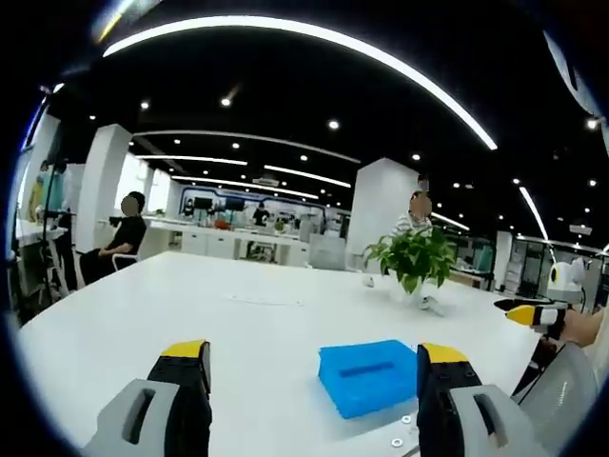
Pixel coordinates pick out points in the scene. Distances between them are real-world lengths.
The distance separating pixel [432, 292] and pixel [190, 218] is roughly 532 centimeters.
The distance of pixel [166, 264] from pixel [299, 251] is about 193 centimeters.
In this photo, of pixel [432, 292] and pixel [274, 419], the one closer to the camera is pixel [274, 419].
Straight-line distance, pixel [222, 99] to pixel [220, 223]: 310 centimeters.
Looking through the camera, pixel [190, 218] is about 445 centimeters away.
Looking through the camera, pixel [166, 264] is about 70 centimeters away.
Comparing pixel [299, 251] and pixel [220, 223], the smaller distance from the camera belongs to pixel [299, 251].
